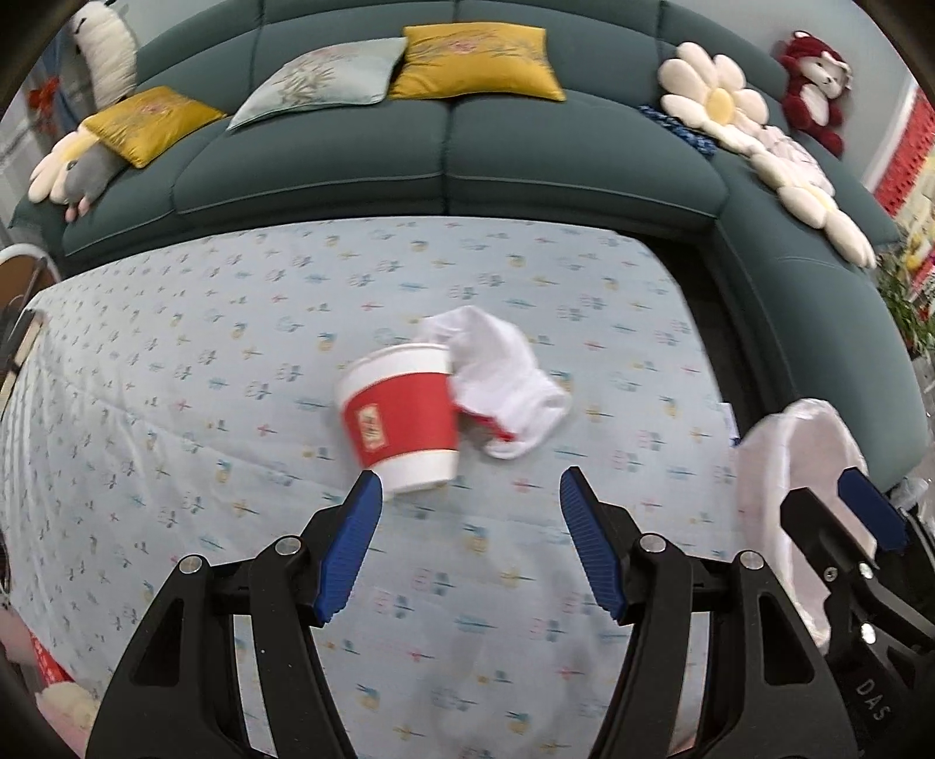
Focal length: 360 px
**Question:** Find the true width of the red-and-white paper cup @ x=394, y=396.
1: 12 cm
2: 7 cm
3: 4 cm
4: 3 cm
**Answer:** 2: 7 cm

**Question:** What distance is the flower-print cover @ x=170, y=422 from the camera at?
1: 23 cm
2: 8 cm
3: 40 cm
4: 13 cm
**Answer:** 1: 23 cm

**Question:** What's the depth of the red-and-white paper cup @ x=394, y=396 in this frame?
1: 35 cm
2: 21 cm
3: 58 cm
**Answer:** 2: 21 cm

